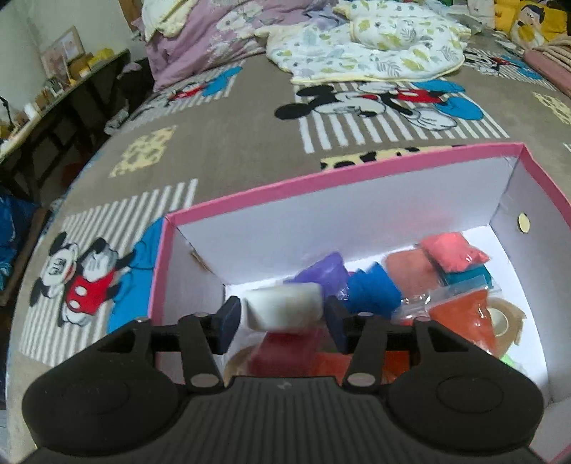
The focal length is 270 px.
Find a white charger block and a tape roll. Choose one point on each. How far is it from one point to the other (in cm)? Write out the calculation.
White charger block: pixel (284, 311), depth ≈ 14.2 cm
Tape roll: pixel (500, 321), depth ≈ 13.8 cm
Offset in the image plane ≈ 15.8 cm
Depth offset = 14.2 - 13.8 = 0.4 cm
Distance = √(offset in the image plane² + depth offset²) = √(15.8² + 0.4²) = 15.8 cm
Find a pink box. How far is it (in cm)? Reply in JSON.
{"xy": [358, 174], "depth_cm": 15.6}
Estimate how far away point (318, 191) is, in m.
0.163
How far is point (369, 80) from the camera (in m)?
0.453
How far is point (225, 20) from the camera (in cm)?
65.6
